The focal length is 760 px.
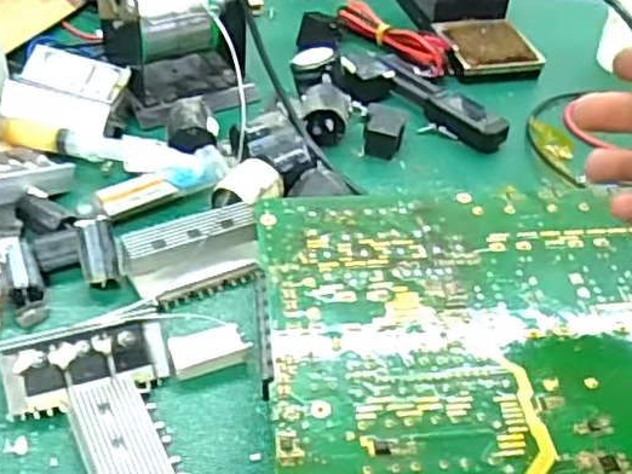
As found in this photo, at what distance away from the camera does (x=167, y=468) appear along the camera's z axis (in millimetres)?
311

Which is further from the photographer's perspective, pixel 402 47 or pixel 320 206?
pixel 402 47

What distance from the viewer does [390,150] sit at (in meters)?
0.50

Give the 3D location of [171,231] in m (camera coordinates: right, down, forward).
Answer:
(-0.075, -0.003, 0.394)

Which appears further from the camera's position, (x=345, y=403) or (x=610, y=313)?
(x=610, y=313)

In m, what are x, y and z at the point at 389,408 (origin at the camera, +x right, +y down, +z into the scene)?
(0.030, 0.069, 0.309)

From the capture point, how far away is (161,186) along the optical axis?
0.43 m

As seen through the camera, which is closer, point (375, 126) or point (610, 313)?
point (610, 313)

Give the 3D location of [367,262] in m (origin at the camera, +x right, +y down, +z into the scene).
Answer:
(0.025, 0.013, 0.376)

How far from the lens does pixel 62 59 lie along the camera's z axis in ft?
1.66

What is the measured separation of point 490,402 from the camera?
313 millimetres

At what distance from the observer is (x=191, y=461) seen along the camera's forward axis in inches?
12.78

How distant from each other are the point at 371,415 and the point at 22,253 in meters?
0.20

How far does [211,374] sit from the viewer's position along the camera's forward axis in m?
0.36

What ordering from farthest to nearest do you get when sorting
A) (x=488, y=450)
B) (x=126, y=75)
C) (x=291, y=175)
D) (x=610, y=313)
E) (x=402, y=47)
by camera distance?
(x=402, y=47)
(x=126, y=75)
(x=291, y=175)
(x=610, y=313)
(x=488, y=450)

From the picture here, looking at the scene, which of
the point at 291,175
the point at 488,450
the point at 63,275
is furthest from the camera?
the point at 291,175

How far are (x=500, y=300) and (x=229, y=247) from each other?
14.2 centimetres

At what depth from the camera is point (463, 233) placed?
0.40m

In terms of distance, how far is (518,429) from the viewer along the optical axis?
0.993ft

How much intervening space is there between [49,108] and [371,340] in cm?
26.4

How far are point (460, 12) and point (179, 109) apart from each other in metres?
0.28

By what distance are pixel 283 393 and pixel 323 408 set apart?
0.058ft

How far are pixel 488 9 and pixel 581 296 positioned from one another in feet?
1.14
